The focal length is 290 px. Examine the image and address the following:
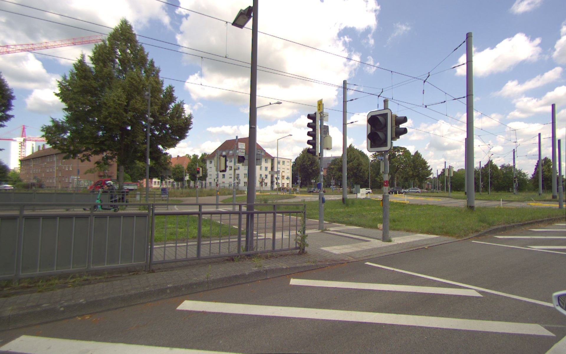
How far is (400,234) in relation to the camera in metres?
8.05

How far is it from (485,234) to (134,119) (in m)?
24.6

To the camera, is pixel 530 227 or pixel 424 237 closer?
pixel 424 237

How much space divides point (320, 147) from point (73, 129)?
75.0 feet

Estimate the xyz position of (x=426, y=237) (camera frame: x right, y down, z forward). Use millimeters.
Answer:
(3685, 1461, 7572)

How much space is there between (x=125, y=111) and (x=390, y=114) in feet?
67.2

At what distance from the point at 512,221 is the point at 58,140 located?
2806 centimetres

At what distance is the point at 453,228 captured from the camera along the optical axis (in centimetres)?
831

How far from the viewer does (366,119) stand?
728cm

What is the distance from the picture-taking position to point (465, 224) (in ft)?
28.7

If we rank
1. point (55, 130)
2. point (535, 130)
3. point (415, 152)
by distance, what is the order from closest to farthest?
1. point (55, 130)
2. point (535, 130)
3. point (415, 152)

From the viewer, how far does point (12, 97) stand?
22.0 meters

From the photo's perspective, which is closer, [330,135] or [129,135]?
[330,135]

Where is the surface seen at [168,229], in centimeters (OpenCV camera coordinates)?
(-343, 142, 851)

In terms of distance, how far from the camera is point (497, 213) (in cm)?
1139

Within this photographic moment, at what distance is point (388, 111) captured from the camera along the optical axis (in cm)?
708

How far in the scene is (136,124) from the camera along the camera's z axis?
23747 millimetres

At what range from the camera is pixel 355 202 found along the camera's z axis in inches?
785

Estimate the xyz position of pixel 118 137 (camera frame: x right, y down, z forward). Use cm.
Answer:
(-1417, -342, 2475)

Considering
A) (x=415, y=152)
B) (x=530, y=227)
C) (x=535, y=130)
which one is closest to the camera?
(x=530, y=227)

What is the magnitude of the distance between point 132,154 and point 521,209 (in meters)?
28.4

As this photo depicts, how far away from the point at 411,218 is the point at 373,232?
3.22 meters
